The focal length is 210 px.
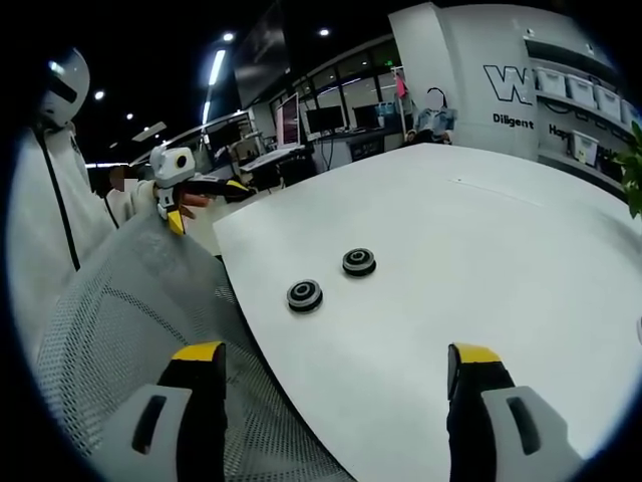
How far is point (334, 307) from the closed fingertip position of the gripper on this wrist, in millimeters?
112

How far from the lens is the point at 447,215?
35.0cm

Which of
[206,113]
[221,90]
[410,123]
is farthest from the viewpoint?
[206,113]

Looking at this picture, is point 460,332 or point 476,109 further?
point 476,109

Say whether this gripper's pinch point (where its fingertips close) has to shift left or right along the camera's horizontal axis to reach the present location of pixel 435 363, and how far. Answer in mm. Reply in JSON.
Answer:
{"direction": "right", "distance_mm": 89}

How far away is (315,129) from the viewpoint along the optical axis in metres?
2.553

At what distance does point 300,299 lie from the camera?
23.4 centimetres

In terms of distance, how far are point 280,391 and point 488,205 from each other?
0.479 meters

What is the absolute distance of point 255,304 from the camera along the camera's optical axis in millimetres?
267

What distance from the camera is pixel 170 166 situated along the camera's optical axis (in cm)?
27.0

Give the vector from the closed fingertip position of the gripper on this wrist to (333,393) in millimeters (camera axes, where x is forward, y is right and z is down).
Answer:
(27, -2, 66)

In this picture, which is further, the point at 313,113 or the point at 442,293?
the point at 313,113

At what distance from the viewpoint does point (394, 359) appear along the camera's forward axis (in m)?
0.167

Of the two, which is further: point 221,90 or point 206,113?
point 206,113

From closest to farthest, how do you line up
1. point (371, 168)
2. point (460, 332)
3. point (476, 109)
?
point (460, 332), point (371, 168), point (476, 109)

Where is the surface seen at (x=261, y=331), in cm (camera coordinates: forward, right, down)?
(22.6, -8.2, 10.1)

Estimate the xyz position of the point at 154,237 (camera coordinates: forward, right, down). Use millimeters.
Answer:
(246, -274, -13)

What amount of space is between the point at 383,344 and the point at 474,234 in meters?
0.237

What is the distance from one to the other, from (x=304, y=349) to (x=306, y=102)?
18.153 feet

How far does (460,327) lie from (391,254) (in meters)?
0.148

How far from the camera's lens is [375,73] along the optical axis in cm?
286.2

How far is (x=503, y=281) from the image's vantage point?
0.195 meters

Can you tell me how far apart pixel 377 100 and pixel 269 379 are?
420.2 cm

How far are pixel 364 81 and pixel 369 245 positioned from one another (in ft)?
13.854

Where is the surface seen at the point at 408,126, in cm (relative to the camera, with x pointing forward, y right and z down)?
(224.4, 98.2, -151.0)

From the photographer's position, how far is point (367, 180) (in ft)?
1.972

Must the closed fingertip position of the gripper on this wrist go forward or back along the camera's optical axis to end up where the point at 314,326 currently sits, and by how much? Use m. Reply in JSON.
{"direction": "forward", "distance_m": 0.095}
